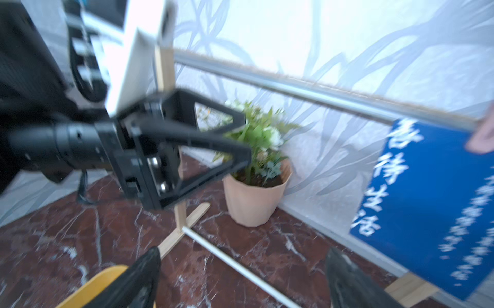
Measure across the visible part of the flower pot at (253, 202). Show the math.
True span ≈ 17.9 cm
Edge pixels: (226, 204), (284, 189)
Span in pixels = √((284 − 226)² + (204 − 189)²) = 60 px
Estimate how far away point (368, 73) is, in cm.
37.5
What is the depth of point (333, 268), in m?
0.086
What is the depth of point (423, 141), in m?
0.157
